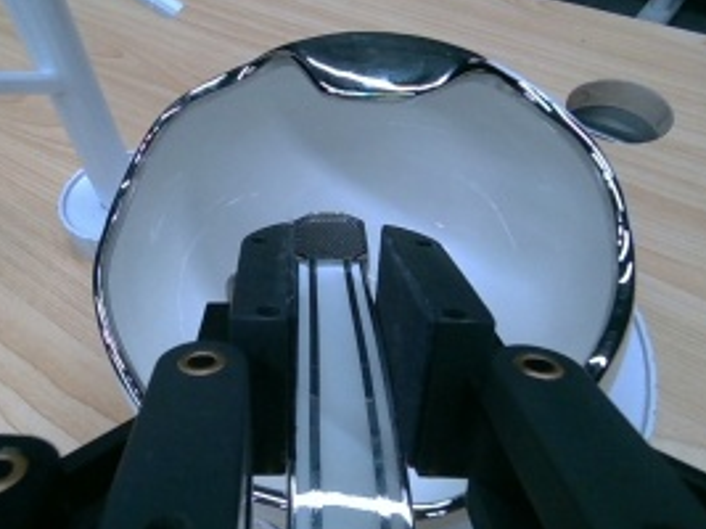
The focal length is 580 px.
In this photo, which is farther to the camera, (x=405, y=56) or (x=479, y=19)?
(x=479, y=19)

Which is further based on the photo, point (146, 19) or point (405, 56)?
point (146, 19)

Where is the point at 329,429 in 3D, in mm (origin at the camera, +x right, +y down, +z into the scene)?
(-3, 22, 78)

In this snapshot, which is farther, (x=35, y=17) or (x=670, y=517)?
(x=35, y=17)

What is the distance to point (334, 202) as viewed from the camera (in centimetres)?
20.7

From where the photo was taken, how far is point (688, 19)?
1451 mm

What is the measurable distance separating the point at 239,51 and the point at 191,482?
0.332 meters

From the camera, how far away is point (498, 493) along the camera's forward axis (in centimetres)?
7.4

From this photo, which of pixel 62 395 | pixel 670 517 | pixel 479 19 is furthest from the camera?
pixel 479 19

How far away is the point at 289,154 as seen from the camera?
19.7 centimetres

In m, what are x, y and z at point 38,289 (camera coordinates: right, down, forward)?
(-0.141, 0.011, 0.243)

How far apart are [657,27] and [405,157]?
9.41 inches

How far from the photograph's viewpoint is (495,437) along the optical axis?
7.4 centimetres

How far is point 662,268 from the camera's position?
0.247 m

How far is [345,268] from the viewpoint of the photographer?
0.367 feet

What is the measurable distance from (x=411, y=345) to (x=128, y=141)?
10.42 inches

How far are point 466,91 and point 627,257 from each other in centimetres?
5.6

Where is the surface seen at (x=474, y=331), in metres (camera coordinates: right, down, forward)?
(0.016, 0.009, 0.077)

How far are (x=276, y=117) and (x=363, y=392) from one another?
0.119 m

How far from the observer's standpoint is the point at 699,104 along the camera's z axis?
12.02 inches

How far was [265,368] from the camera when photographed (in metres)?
0.077

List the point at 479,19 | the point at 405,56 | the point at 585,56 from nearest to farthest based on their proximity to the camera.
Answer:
the point at 405,56, the point at 585,56, the point at 479,19

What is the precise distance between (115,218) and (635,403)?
6.84 inches
